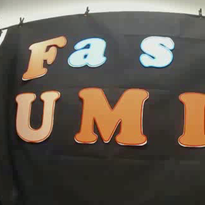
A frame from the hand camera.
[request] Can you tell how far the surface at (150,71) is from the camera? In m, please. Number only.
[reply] 1.2
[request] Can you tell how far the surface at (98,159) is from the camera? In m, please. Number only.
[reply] 1.1
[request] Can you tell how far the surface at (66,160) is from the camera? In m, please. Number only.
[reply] 1.2
